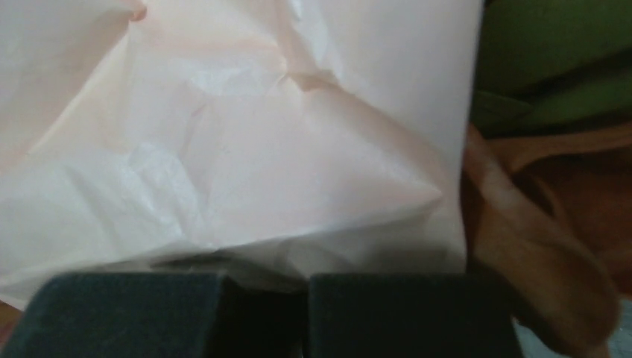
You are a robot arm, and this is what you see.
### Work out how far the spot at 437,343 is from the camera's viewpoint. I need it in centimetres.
I'd estimate 2.9 centimetres.

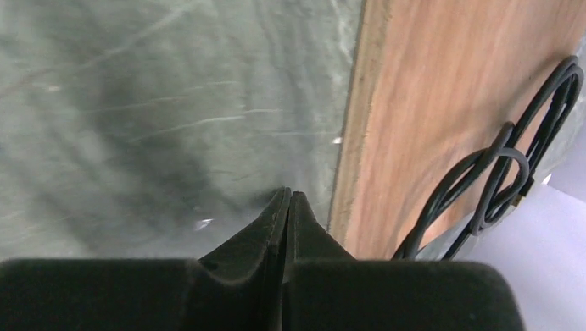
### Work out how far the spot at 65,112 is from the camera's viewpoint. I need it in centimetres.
I'd estimate 8.7 centimetres.

